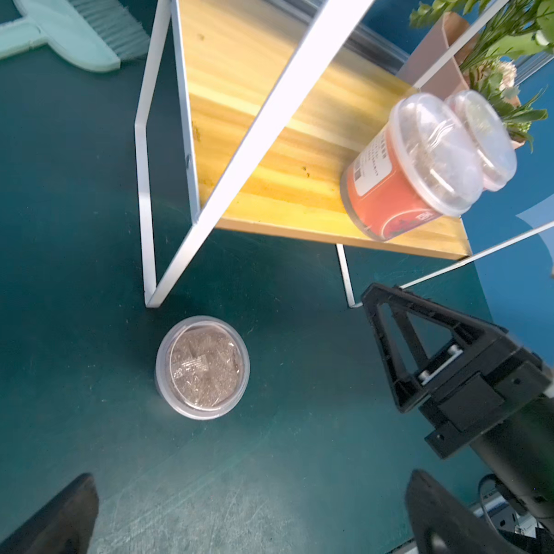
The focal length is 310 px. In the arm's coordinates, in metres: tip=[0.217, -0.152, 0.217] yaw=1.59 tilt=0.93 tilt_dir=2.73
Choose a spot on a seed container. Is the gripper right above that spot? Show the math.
Seed container: pixel (203, 368)
Where the gripper would land: (135, 438)
Error right in the picture ~ 0.036 m
Error up in the picture ~ 0.050 m
Picture right, in the arm's axes = (cos(yaw), sin(yaw)) = (cos(1.59), sin(1.59)) = (-0.019, 1.000)
Picture up, in the arm's axes = (-sin(yaw), cos(yaw)) = (-1.000, -0.019)
Move = error right * picture right + error up * picture up = 0.036 * (-0.019, 1.000) + 0.050 * (-1.000, -0.019) = (-0.051, 0.035) m
Goal = tip + move = (0.217, -0.152) + (-0.051, 0.035) = (0.166, -0.117) m
Length of the move = sqrt((-0.051)**2 + 0.035**2) = 0.062 m
Lined up (within 0.02 m)? 0.062 >= 0.02, so no
